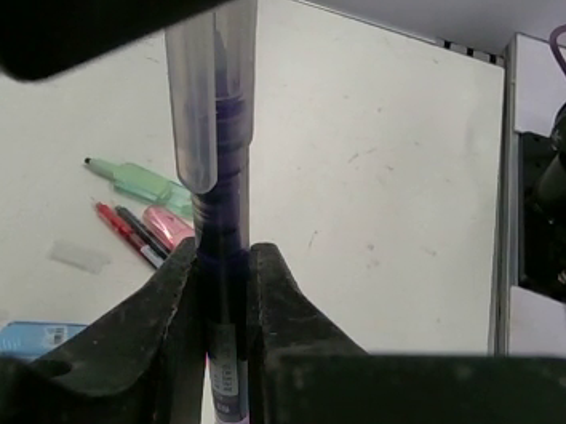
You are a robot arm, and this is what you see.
What distance separates the point at (x=414, y=288) from the camera? Reply in plain English.
Estimated at 523 millimeters.

If I drew a straight line from the point at (x=414, y=288) to the point at (x=136, y=263), how long would it be? Reply in plain English.
My estimate is 226 millimeters.

Tell me if the point at (x=392, y=290) is beyond 380 millimeters from the camera. Reply YES or NO.
YES

What is the depth separation between the point at (x=437, y=378) and the point at (x=136, y=263), the farther of the two? Reply in plain English.
The point at (x=136, y=263) is farther by 448 millimeters.

Hey, which is nearer the camera, the point at (x=563, y=200) or the point at (x=27, y=316)? Reply in plain English.
The point at (x=27, y=316) sits closer.

what depth is the point at (x=235, y=36) at
Reply in plain English.
Looks like 85 millimeters.

